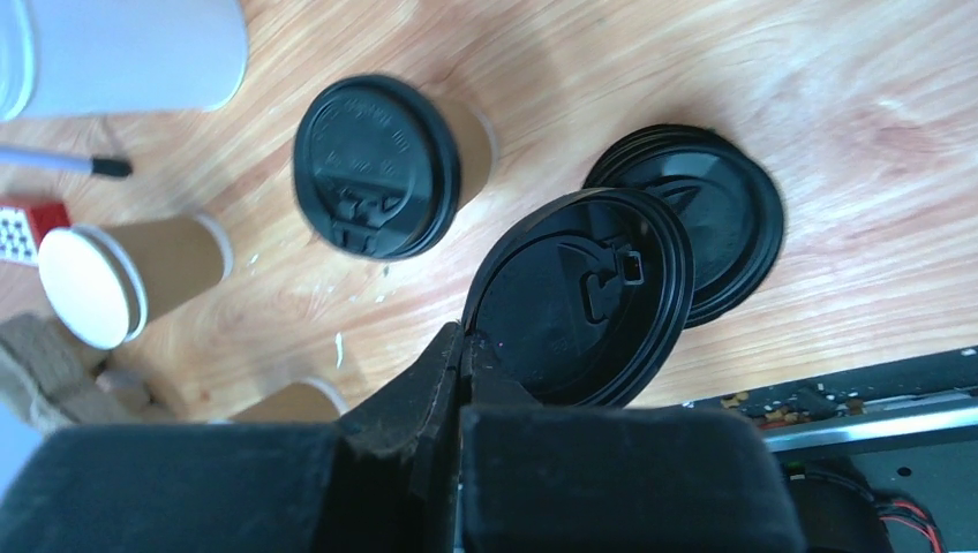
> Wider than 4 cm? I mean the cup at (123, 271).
Yes
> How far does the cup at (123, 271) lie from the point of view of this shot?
Measured from the camera, the cup at (123, 271) is 33.5 cm away.
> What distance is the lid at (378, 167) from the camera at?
Along the camera's viewing axis, the lid at (378, 167) is 22.8 cm out.
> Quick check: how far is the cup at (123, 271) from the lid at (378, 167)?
A straight line from the cup at (123, 271) to the lid at (378, 167) would be 23.0 cm long.
